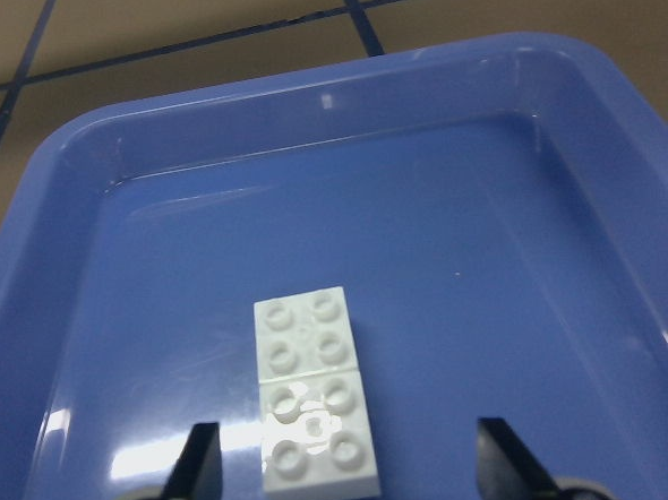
Find: distance between gripper tips and the tray at (x=476, y=184).
I estimate 5.1 in.
